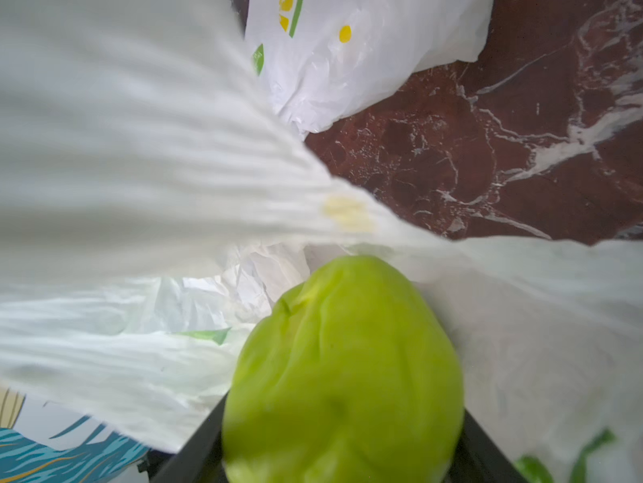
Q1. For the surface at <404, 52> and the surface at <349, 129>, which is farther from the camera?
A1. surface at <349, 129>

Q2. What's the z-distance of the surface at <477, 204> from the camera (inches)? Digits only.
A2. 8.4

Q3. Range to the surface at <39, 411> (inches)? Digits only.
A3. 20.9

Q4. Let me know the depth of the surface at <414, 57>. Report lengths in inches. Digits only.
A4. 7.7

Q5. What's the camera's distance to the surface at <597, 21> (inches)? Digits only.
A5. 6.4

